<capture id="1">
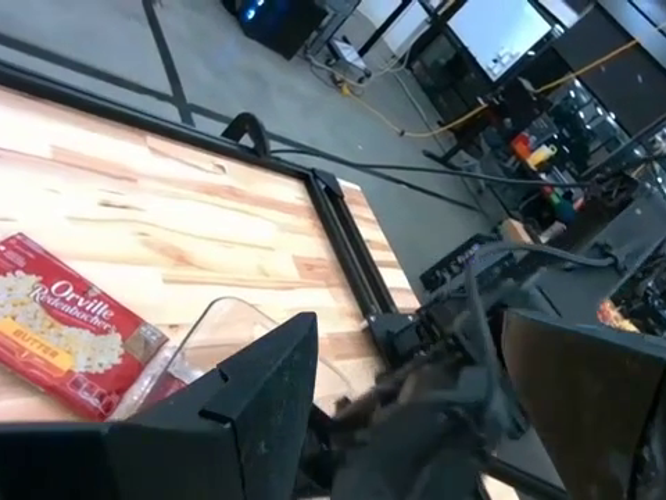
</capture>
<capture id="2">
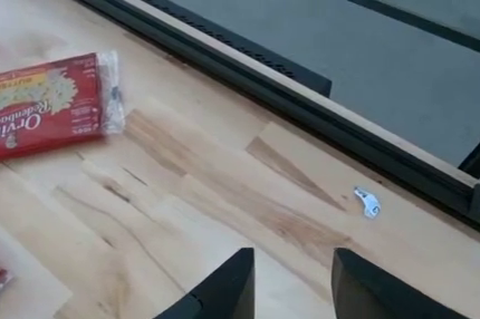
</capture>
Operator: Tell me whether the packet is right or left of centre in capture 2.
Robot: left
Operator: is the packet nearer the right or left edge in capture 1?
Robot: left
